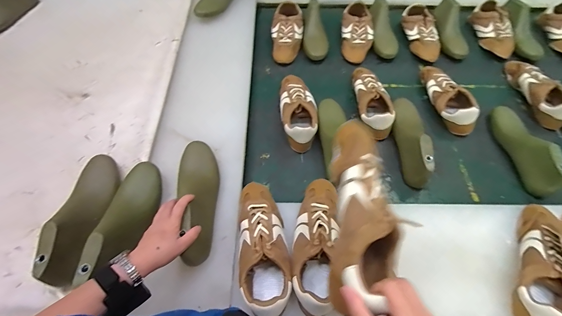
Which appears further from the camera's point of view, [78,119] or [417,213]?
[78,119]

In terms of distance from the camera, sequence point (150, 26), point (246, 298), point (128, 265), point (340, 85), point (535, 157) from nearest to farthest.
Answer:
point (128, 265)
point (246, 298)
point (535, 157)
point (340, 85)
point (150, 26)

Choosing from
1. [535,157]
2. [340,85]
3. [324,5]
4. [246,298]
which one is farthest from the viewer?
[324,5]

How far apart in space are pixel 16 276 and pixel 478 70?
1.377 m

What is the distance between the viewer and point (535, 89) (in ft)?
2.566

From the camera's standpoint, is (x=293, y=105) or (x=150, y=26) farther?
(x=150, y=26)

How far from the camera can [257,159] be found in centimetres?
70.2

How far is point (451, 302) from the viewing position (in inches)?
19.61

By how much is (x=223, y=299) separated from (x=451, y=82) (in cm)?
84.7

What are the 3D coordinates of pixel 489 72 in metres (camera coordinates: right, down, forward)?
(0.716, -0.292, 0.894)

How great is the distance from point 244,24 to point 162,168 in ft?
2.026

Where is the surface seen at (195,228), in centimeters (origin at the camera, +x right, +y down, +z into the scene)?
(-15.6, 12.9, 47.7)

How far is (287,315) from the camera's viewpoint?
0.480 metres

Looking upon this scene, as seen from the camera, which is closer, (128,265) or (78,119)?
(128,265)

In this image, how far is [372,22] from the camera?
0.928m

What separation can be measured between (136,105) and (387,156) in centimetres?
70.6

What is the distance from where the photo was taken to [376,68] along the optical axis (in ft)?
3.037

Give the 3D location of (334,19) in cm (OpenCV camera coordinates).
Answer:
(21.8, -56.2, 105.7)

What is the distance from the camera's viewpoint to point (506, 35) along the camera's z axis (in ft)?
3.001

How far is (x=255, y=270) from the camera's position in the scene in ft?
1.715

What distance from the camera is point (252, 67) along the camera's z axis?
0.863 metres

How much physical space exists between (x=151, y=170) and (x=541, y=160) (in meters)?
0.933

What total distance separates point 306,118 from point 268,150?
14.7cm
